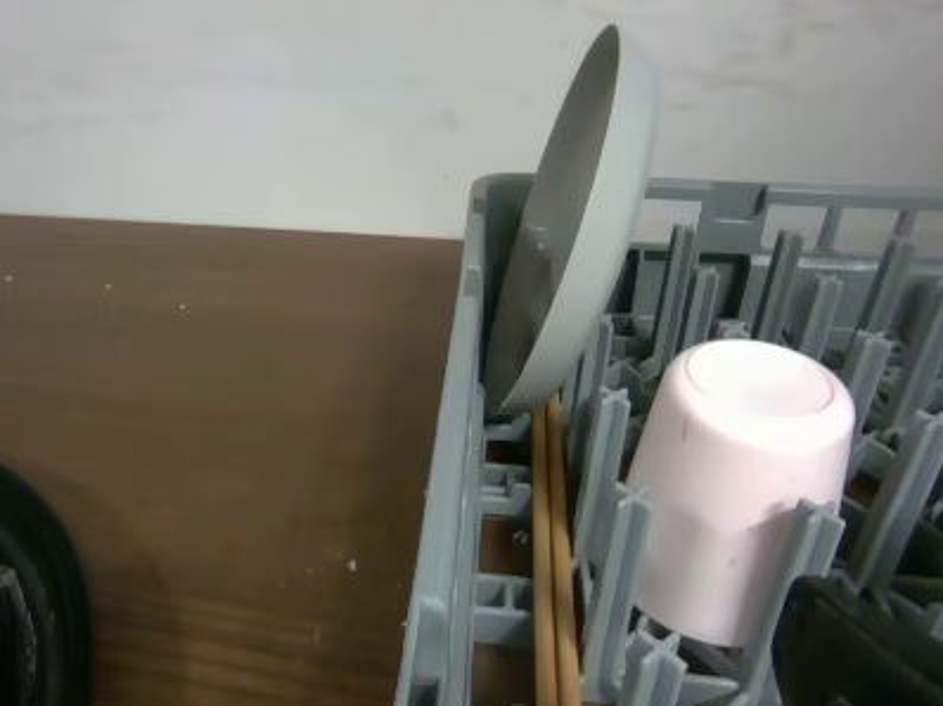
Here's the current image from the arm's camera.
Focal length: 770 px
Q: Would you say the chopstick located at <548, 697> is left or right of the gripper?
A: right
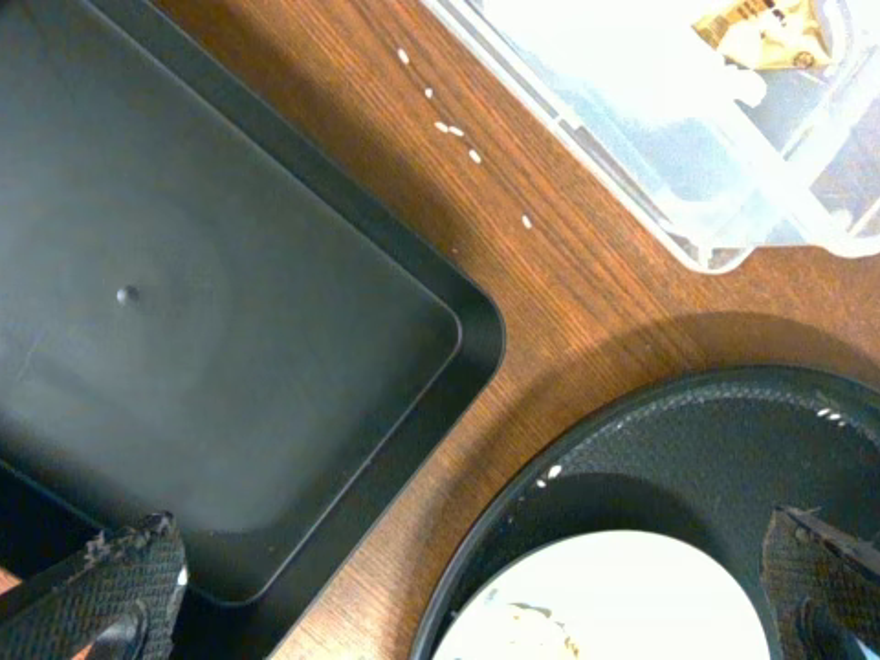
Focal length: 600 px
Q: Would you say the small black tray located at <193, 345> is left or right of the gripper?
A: left
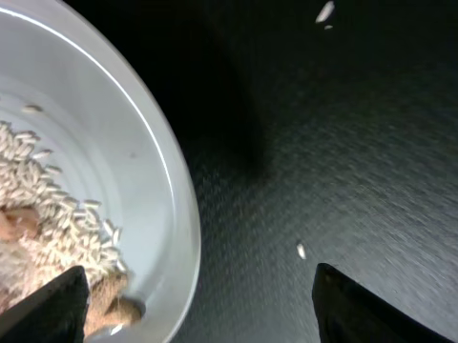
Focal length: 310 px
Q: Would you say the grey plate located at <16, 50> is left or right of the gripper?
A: left
